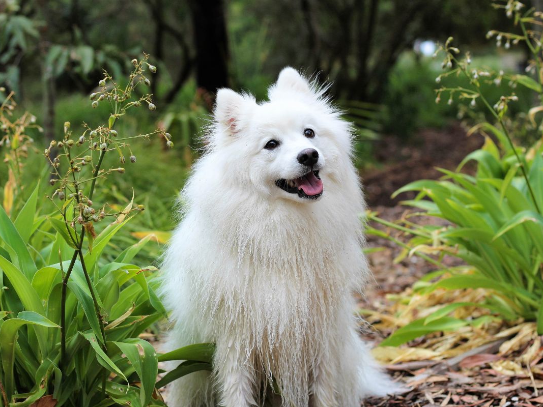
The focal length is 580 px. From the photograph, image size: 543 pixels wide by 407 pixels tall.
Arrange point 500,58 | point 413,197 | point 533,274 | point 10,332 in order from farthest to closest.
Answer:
1. point 500,58
2. point 413,197
3. point 533,274
4. point 10,332

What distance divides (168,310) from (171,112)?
4.78 m

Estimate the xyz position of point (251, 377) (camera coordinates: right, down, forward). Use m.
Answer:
(-0.09, 0.76, 2.53)

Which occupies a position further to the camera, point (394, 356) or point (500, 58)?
point (500, 58)

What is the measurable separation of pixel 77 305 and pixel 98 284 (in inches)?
5.3

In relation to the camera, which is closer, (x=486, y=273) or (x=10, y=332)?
(x=10, y=332)

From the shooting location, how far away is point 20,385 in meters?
2.41

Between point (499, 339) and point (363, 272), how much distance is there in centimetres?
127

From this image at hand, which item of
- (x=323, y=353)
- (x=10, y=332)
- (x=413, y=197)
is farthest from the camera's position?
(x=413, y=197)

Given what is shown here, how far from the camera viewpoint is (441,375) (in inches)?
127

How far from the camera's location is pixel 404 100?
1115 centimetres

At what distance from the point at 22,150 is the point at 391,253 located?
353cm

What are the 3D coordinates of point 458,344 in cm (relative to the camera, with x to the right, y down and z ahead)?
(118, 89, 368)

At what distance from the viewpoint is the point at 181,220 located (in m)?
2.78

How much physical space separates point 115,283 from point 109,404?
495 millimetres

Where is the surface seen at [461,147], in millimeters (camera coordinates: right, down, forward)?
(3432, -1005, 10499)

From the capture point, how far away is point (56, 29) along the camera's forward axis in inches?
370

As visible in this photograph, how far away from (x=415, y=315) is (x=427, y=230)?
0.71 meters

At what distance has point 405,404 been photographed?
294 cm

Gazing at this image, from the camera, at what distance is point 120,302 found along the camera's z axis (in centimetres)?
244

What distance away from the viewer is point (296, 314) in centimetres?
241

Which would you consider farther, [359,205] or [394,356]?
[394,356]

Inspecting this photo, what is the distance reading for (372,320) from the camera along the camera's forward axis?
4.25 m
